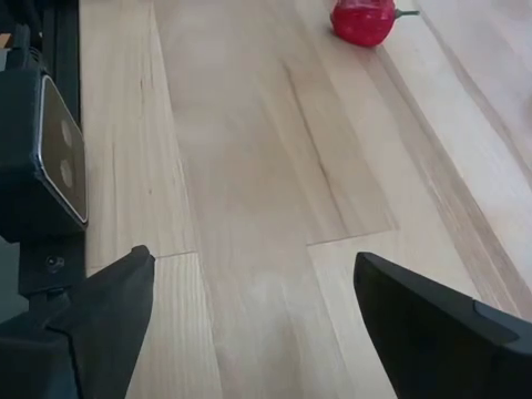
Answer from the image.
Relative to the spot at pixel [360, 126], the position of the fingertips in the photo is lower.
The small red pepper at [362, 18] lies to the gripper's right.
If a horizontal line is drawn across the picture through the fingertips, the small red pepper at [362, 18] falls above it.
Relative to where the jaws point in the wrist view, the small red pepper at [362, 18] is 0.083 m up.
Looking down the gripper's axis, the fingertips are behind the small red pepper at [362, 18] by 0.139 m.
